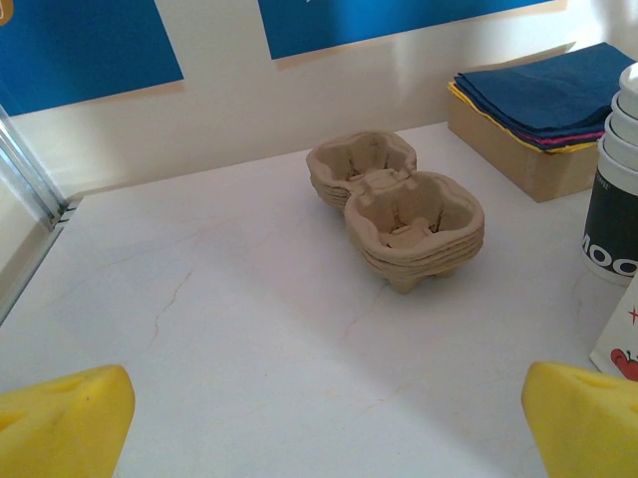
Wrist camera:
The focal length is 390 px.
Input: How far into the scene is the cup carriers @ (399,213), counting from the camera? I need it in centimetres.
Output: 37.3
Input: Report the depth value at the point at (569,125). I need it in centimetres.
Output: 38.4
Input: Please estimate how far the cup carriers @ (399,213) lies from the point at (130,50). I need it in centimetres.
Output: 41.3
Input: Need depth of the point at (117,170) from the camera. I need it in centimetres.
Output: 60.9
